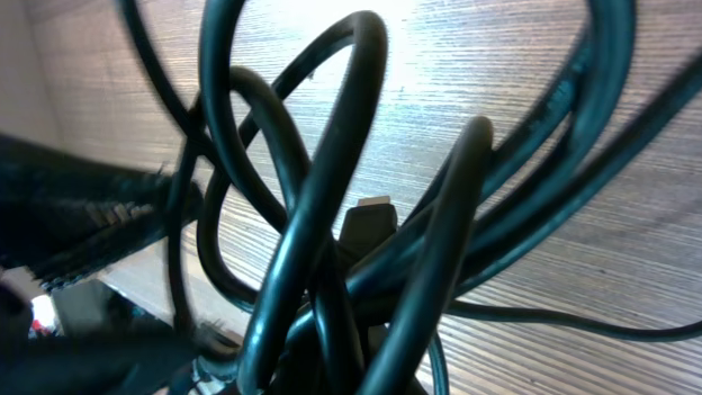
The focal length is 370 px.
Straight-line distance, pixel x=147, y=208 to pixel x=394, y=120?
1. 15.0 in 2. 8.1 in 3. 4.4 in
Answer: 2.
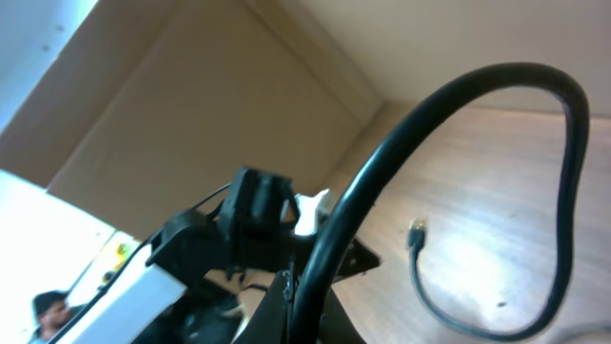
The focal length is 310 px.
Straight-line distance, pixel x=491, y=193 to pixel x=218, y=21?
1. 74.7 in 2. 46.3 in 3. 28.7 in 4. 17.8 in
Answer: 3.
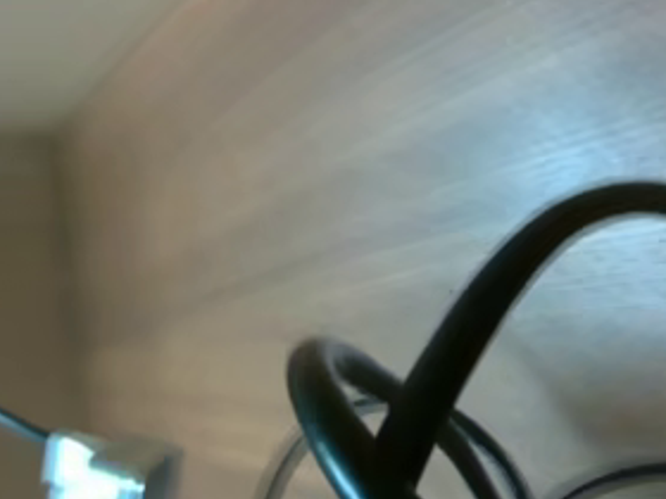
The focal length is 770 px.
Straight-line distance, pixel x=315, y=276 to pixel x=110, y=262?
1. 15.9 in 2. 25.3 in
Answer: 1.
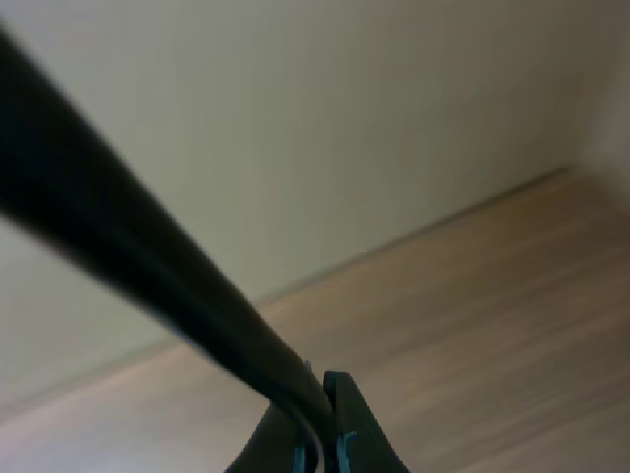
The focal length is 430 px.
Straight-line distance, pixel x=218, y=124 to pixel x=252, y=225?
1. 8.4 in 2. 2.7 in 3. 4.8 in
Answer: 3.
